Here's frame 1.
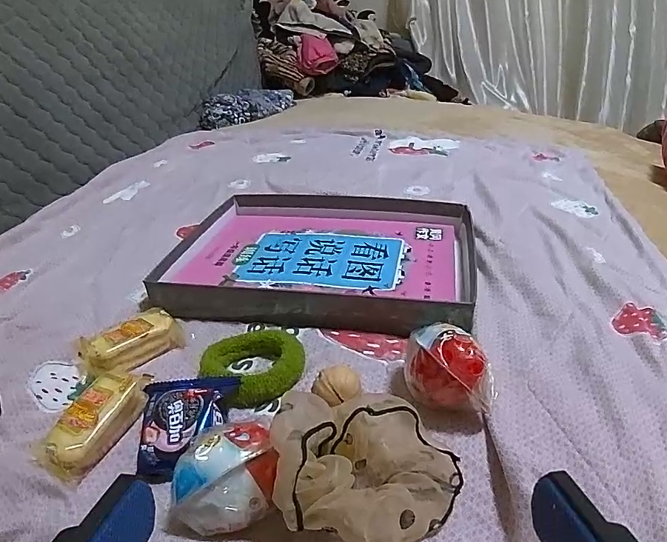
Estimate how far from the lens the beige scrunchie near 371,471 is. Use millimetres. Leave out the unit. 206
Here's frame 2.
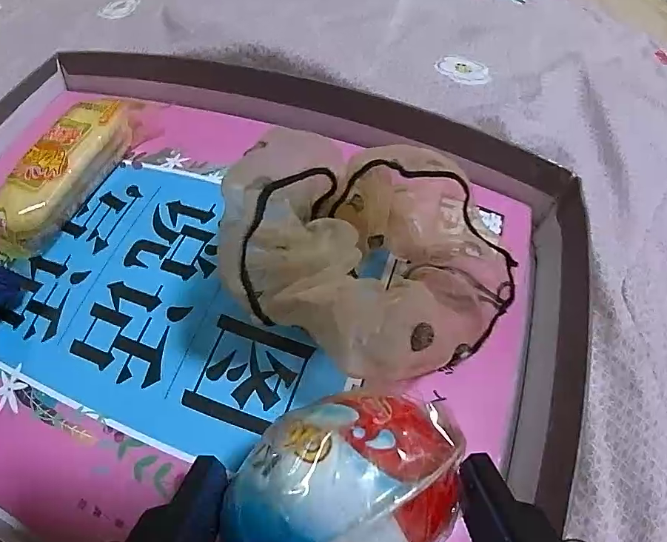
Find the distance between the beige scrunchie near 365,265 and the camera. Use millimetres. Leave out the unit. 139
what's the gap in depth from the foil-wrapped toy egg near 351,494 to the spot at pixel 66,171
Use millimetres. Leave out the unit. 86
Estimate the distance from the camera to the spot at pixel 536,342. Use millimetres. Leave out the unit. 165
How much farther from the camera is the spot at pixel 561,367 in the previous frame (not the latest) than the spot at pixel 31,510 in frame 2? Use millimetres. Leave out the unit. 188
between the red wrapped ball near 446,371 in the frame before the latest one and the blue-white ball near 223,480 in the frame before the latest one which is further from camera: red wrapped ball
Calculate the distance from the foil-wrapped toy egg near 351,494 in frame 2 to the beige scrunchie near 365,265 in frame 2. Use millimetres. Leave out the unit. 73
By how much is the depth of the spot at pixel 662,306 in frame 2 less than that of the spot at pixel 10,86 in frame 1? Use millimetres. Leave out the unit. 504
